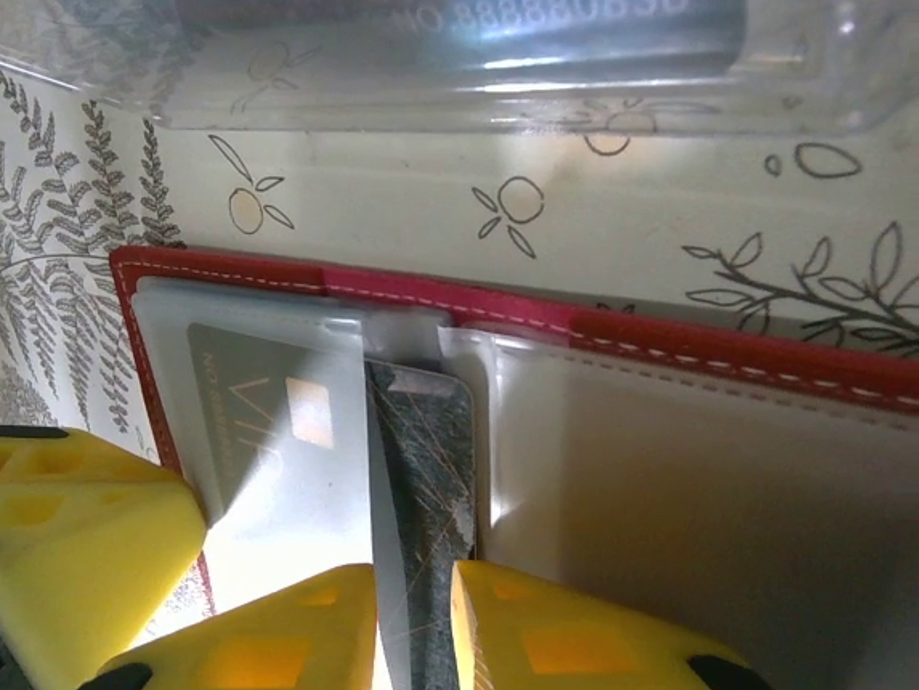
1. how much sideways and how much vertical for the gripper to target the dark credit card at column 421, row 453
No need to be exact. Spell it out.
Zero centimetres right and two centimetres up.
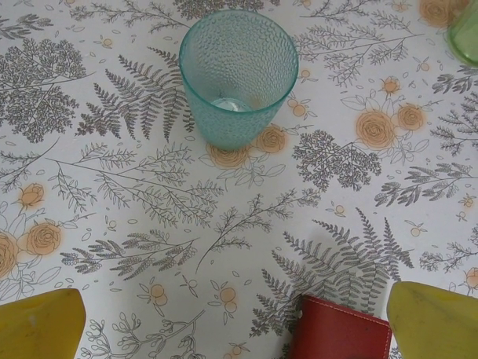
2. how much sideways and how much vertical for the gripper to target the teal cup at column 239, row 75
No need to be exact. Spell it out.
One centimetre right and five centimetres up.
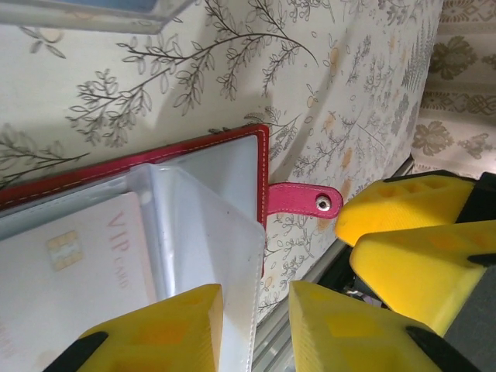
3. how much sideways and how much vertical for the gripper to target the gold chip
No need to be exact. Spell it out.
Six centimetres left and one centimetre up.
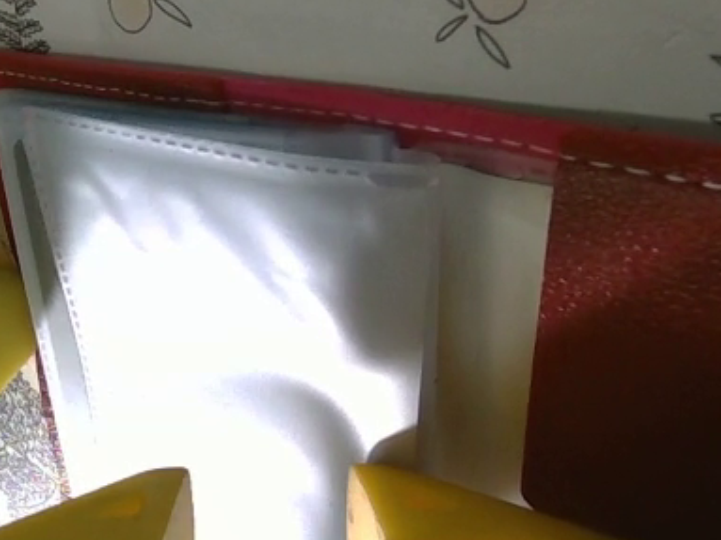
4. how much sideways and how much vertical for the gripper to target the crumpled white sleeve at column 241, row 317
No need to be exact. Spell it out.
Zero centimetres left and two centimetres up.
